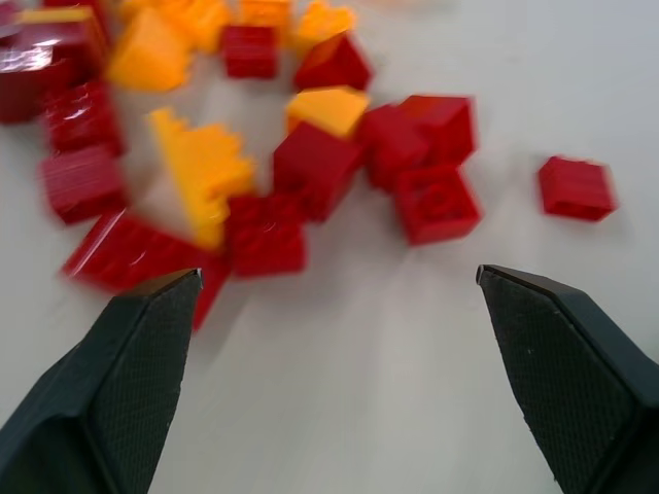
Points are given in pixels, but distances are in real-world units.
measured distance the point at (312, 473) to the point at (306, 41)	21.0 cm.
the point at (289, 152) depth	17.2 cm.
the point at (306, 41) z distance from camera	22.3 cm.
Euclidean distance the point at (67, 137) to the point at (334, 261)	12.9 cm.
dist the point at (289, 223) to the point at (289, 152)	3.2 cm.
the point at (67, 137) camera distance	17.6 cm.
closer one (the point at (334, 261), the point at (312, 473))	The point at (312, 473).
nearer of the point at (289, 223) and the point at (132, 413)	The point at (132, 413).
